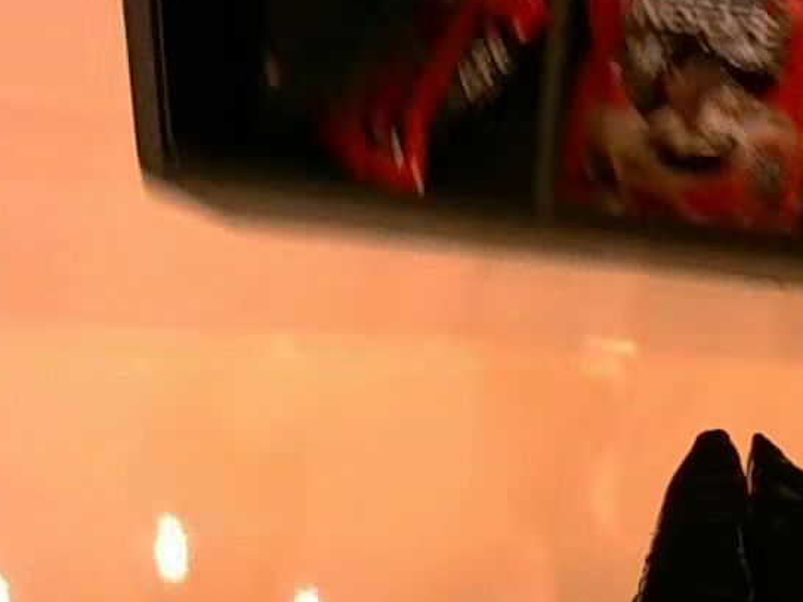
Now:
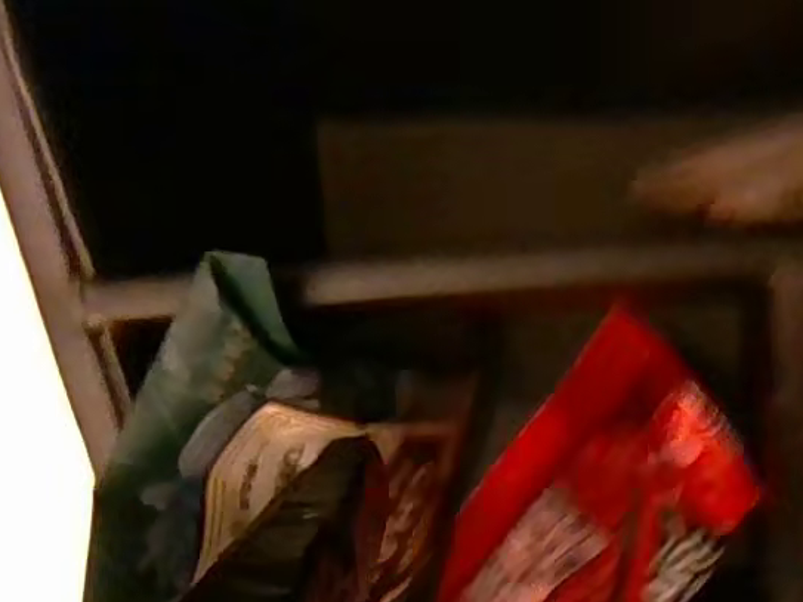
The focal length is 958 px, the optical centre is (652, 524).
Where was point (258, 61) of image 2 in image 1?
out of view
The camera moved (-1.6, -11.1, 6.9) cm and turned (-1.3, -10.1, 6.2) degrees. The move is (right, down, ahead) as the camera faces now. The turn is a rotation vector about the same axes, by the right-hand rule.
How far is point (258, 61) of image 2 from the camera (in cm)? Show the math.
Same point in image 1: out of view, so can't triangulate
Depth by eye: about 15.6 cm
